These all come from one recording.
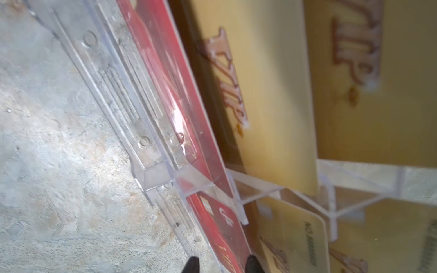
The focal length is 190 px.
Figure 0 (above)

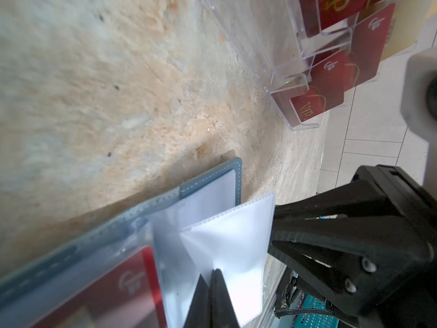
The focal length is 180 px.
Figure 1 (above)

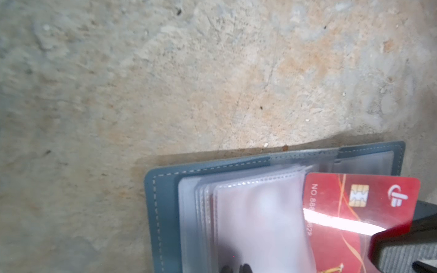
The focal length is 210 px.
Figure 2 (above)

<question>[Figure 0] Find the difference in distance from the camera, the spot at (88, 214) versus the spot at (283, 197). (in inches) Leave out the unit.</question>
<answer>2.8</answer>
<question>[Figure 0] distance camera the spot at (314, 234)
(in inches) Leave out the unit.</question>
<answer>2.6</answer>
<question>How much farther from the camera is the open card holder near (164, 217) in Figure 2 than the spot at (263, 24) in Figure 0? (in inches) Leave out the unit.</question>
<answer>1.6</answer>
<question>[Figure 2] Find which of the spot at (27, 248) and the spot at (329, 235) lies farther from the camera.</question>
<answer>spot at (329, 235)</answer>
